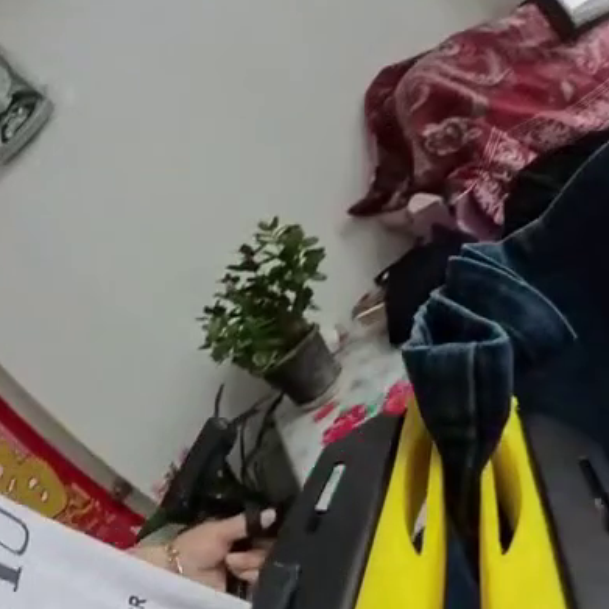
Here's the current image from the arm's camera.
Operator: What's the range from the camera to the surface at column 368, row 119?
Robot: around 1.87 m
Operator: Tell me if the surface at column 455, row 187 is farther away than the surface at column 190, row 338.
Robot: no
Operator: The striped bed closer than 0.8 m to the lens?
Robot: I don't see the striped bed anywhere in the frame.
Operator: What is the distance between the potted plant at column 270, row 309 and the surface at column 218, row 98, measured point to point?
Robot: around 0.94 m
